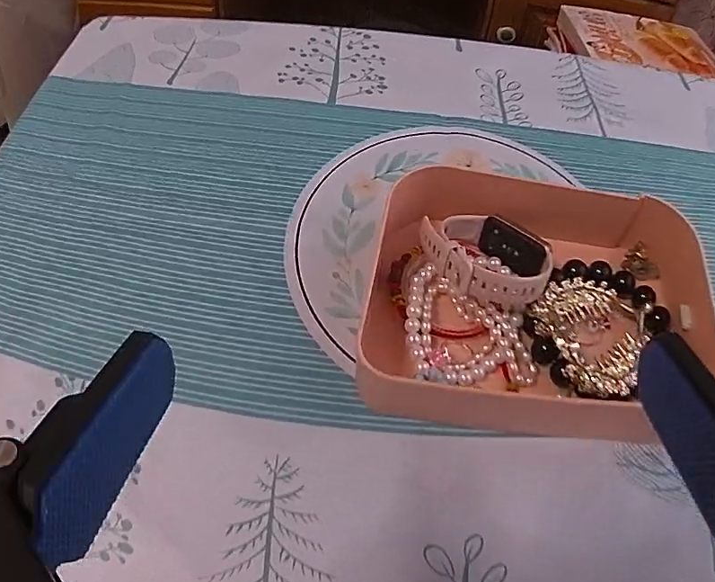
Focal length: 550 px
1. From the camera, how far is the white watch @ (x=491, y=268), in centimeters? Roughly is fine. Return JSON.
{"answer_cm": 26}
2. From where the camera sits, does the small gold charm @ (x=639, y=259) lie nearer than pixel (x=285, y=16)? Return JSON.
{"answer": true}
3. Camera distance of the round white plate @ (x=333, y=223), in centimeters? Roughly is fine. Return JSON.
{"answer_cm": 32}
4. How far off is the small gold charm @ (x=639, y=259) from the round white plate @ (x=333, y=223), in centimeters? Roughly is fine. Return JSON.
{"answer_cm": 18}
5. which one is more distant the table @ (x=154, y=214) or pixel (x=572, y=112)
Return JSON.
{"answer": "pixel (x=572, y=112)"}
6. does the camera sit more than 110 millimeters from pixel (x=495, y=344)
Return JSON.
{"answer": true}
